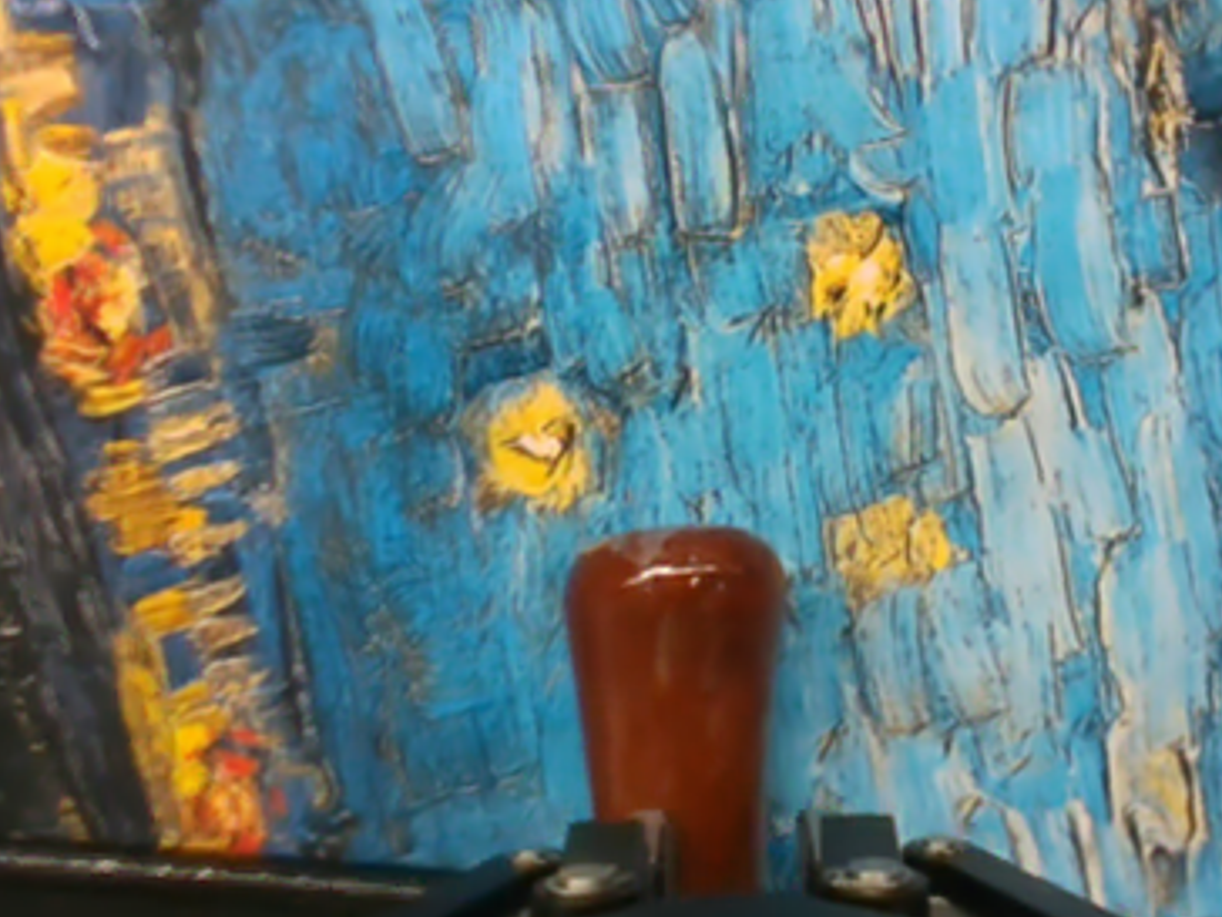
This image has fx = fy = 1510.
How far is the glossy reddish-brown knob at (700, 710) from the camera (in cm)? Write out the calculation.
Physical size ≈ 3.3 cm
Opposite edges: (582, 710), (767, 710)
Size in pixels = 767 - 582 = 185 px
Distance from the camera = focal length * physical size / size in pixels = 1510 * 3.3 / 185 = 26.9 cm
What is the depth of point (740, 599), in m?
0.262
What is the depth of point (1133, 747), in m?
0.299
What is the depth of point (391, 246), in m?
0.303
